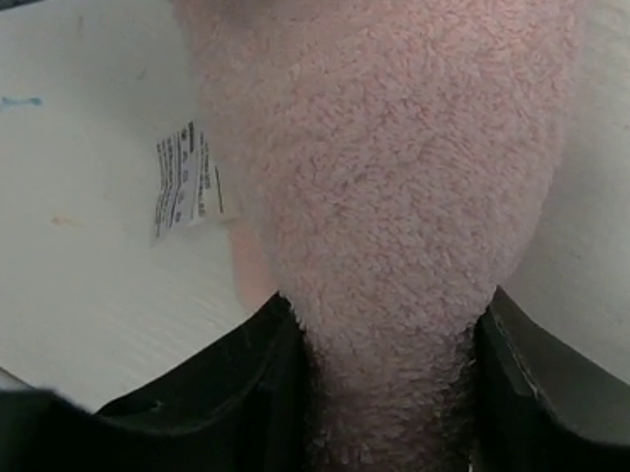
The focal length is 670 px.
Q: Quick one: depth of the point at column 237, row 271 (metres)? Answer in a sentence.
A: Seen from the camera, the point at column 237, row 271 lies at a depth of 0.189 metres.
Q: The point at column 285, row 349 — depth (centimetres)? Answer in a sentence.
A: The distance from the camera to the point at column 285, row 349 is 10.0 centimetres.
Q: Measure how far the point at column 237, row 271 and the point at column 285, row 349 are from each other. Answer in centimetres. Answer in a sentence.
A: The real-world distance between the point at column 237, row 271 and the point at column 285, row 349 is approximately 9.1 centimetres.
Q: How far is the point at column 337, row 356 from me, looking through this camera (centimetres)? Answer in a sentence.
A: In this image, the depth of the point at column 337, row 356 is roughly 11.1 centimetres.
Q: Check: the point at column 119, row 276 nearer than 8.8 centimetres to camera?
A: No.
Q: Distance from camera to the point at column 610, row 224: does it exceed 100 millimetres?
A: Yes.
